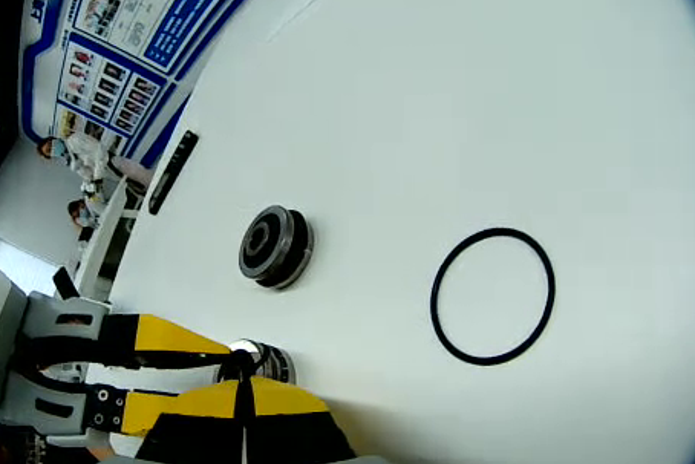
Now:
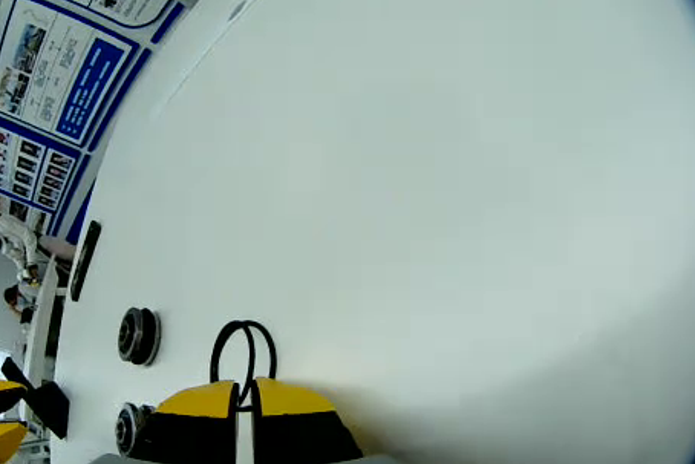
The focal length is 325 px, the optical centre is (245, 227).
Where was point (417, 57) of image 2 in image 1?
out of view
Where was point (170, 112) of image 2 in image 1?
[305, 19]
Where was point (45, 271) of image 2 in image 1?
[113, 191]
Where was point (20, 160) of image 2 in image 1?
[102, 81]
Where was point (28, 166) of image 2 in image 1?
[109, 88]
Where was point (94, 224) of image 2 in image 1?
[188, 134]
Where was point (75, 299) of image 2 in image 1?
[154, 212]
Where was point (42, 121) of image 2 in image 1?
[129, 45]
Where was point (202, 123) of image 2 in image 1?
[368, 19]
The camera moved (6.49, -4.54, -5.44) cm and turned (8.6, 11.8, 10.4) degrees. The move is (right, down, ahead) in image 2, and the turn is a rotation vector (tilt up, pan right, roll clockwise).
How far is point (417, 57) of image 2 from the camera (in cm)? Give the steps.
Match in image 1: out of view, so can't triangulate
Depth ≈ 11.7 cm
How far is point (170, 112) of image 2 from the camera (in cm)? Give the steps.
Match in image 1: (305, 19)
Lens distortion: too large to triangulate
Depth ≈ 43.9 cm
